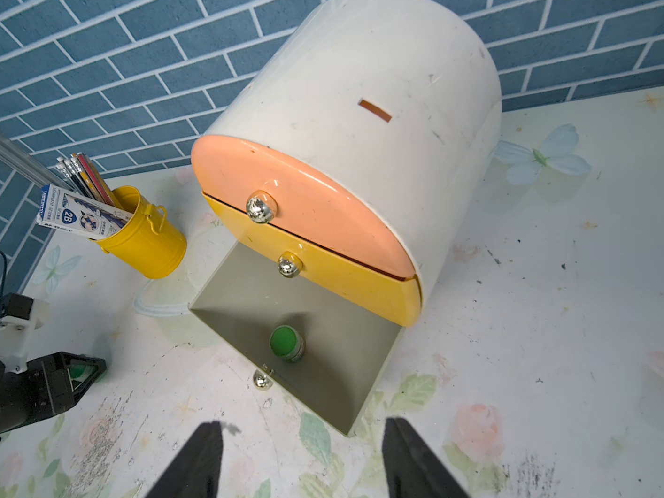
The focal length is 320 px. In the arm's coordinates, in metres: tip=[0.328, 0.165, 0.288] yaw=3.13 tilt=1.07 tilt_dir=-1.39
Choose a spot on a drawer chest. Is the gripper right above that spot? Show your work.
Drawer chest: pixel (351, 82)
Where the gripper would land: (384, 460)
Gap right in the picture ≈ 0.030 m (as if seen from straight overhead; perspective puts the point's pixel left of the landing spot)
Gap up in the picture ≈ 0.195 m
Picture right, in the arm's axes = (cos(yaw), sin(yaw)) = (cos(3.13), sin(3.13)) = (-1.000, 0.012)
Picture up, in the arm's axes = (-sin(yaw), cos(yaw)) = (-0.012, -1.000)
Move = gap right × picture right + gap up × picture up = 0.030 × (-1.000, 0.012) + 0.195 × (-0.012, -1.000) = (-0.032, -0.195) m
Target = tip + move = (0.328, 0.165) + (-0.032, -0.195) = (0.296, -0.030) m
Length of the move = √((-0.032)² + (-0.195)²) = 0.198 m
Lined up (within 0.02 m)? 0.198 ≥ 0.02, so no
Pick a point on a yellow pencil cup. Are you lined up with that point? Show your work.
Yellow pencil cup: pixel (145, 243)
Where the gripper would land: (384, 460)
Gap right in the picture ≈ -0.302 m
Gap up in the picture ≈ 0.254 m
Picture right, in the arm's axes = (cos(yaw), sin(yaw)) = (cos(3.13), sin(3.13)) = (-1.000, 0.012)
Picture up, in the arm's axes = (-sin(yaw), cos(yaw)) = (-0.012, -1.000)
Move = gap right × picture right + gap up × picture up = -0.302 × (-1.000, 0.012) + 0.254 × (-0.012, -1.000) = (0.299, -0.258) m
Target = tip + move = (0.328, 0.165) + (0.299, -0.258) = (0.627, -0.093) m
Length of the move = √(0.299² + (-0.258)²) = 0.395 m
Lined up (within 0.02 m)? 0.395 ≥ 0.02, so no
